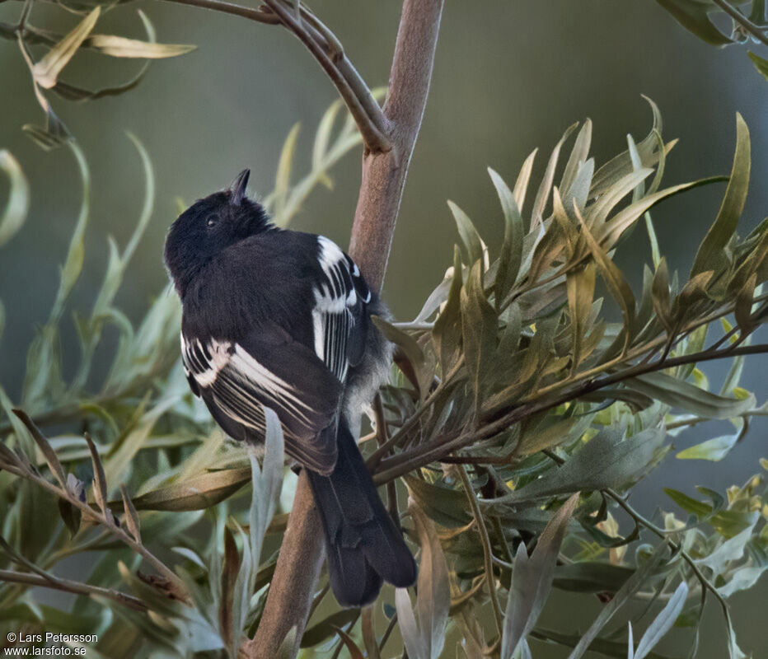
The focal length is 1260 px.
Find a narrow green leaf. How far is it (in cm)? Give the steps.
Position in the image: (592, 466)
Opposite edges: (482, 504), (663, 438)
Size in the image = √((663 − 482)² + (504 − 438)²) = 193 px
Actual size ≈ 5.6 cm
Depth = focal length × actual size ÷ size in the image = 1260 × 5.6 ÷ 193 = 36.6 cm
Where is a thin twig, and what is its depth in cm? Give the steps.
Position in the image: (486, 549)
Opposite edges: (461, 465), (503, 633)
Size in the image = √((503 − 461)² + (633 − 465)²) = 173 px
Actual size ≈ 5.0 cm
Depth = focal length × actual size ÷ size in the image = 1260 × 5.0 ÷ 173 = 36.4 cm
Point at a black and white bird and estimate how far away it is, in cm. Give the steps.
Position in the image: (290, 364)
Opposite edges: (214, 193), (395, 585)
Size in the image = √((395 − 214)² + (585 − 193)²) = 432 px
Actual size ≈ 13.8 cm
Depth = focal length × actual size ÷ size in the image = 1260 × 13.8 ÷ 432 = 40.2 cm
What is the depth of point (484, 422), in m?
0.35
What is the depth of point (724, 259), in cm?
34.0
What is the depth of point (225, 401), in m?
0.41
